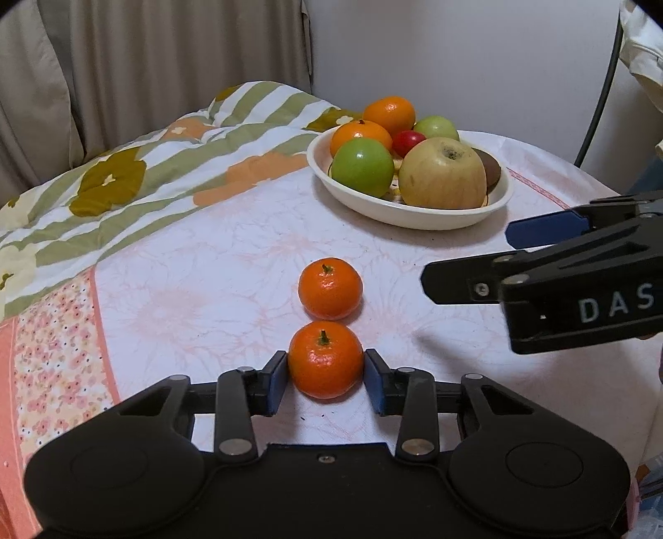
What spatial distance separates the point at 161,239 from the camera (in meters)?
0.24

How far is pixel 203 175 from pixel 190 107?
2.249 ft

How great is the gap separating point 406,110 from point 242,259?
0.774 ft

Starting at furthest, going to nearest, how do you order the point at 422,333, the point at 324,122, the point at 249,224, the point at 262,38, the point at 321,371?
the point at 262,38 → the point at 324,122 → the point at 249,224 → the point at 422,333 → the point at 321,371

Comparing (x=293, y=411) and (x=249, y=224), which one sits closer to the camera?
(x=293, y=411)

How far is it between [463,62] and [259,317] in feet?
3.15

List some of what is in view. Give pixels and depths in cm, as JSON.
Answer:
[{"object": "tablecloth", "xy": [232, 257], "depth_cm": 22.5}, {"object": "bowl", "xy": [414, 217], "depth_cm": 21.2}]

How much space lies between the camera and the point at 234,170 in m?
0.67

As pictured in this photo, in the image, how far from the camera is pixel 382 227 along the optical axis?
0.805 ft

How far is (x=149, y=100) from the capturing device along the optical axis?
0.91m

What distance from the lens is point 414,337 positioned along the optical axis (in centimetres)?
17.9

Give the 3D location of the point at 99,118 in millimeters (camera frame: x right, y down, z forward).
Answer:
(-852, -636, 795)

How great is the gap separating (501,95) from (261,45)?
100.4 centimetres

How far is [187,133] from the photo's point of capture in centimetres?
84.7

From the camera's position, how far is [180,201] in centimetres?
59.2

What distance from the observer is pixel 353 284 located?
0.578 ft

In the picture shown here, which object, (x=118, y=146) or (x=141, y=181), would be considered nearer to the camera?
(x=141, y=181)

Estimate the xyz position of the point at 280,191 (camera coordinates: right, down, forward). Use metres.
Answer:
(-0.043, -0.092, 0.284)
